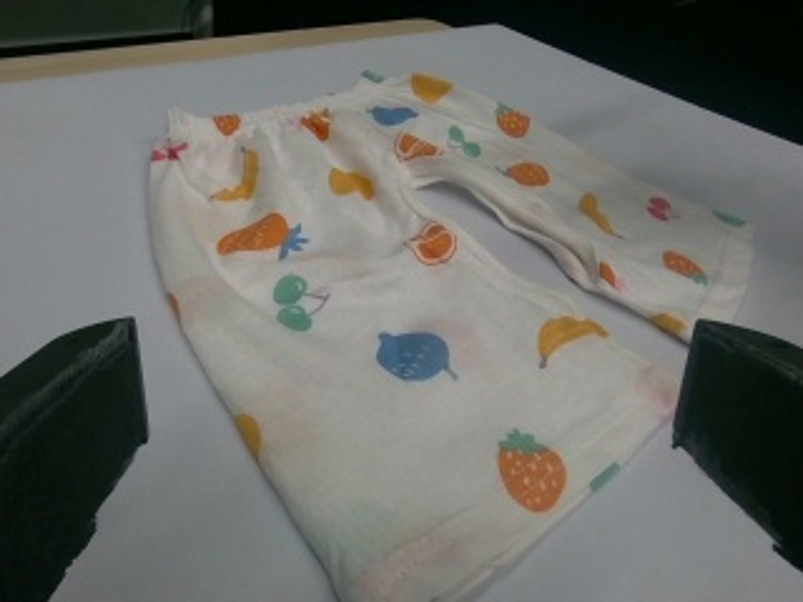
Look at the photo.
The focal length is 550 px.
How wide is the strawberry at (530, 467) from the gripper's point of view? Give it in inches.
1.0 in
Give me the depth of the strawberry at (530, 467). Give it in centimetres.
18.2 cm
